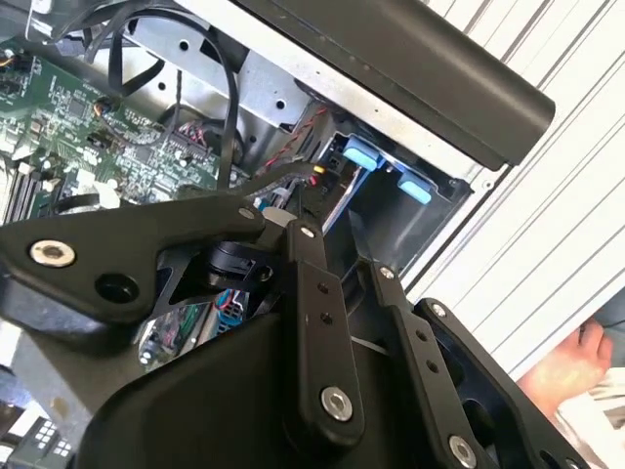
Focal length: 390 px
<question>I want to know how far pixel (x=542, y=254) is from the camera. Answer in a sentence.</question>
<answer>Its depth is about 14.9 inches.</answer>
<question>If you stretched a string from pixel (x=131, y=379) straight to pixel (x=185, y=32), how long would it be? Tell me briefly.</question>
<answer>Roughly 7.9 inches in a straight line.</answer>
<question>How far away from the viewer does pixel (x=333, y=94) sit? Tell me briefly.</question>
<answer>About 6.1 inches from the camera.</answer>
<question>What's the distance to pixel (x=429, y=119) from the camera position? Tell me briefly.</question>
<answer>6.3 inches.</answer>
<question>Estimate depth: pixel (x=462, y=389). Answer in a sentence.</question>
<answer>It's about 4.0 inches away.</answer>
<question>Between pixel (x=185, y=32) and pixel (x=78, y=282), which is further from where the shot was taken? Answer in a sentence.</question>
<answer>My answer is pixel (x=185, y=32).</answer>
